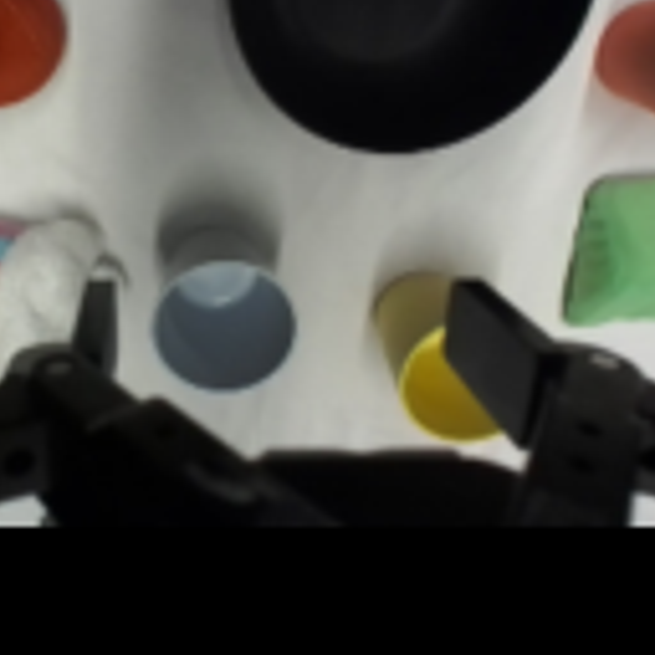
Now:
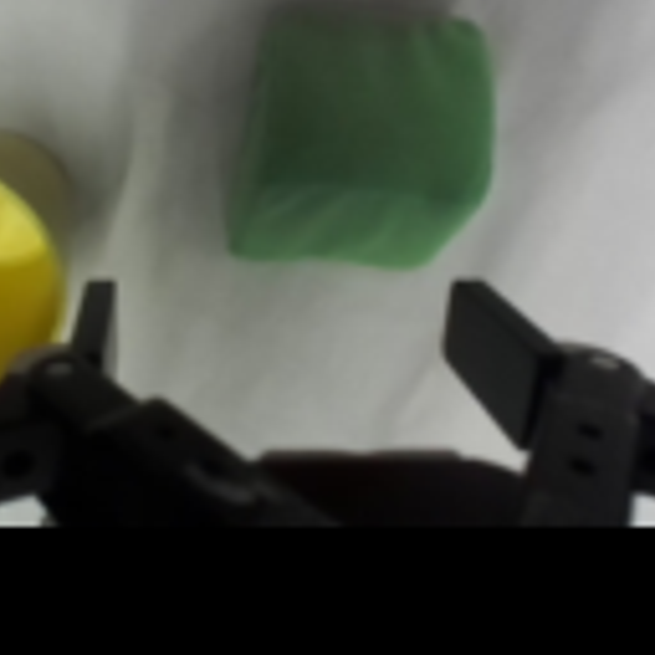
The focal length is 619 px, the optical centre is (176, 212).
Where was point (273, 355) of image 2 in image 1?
hidden
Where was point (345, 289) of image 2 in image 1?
[635, 333]
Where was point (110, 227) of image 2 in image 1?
hidden
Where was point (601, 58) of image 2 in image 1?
out of view
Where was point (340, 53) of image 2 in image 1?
[644, 208]
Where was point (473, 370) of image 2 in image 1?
on the gripper
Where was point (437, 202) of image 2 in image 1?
out of view
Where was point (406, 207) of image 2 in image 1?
out of view
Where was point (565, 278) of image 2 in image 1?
out of view
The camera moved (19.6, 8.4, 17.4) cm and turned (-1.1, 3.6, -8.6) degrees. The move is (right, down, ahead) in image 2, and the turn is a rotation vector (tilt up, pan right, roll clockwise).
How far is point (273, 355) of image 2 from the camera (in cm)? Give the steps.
Same point in image 1: hidden, so can't triangulate
Depth by eye ~ 27.5 cm
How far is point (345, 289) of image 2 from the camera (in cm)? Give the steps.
Same point in image 1: (635, 333)
Lens distortion: small
With the camera's turn undone = (635, 333) rotated by (1.1, -3.6, 8.6) degrees = (555, 377)
Shift in x = 555 - 345 = 210 px
Pixels from centre = 555 - 176 = 379 px
Depth = (focal length * move right - pixels from centre * move ahead) / shift = (619 * 19.6 - 379 * 17.4) / 210 = (12132.4 - 6594.6) / 210 = 5537.8 / 210 = 26.4 cm
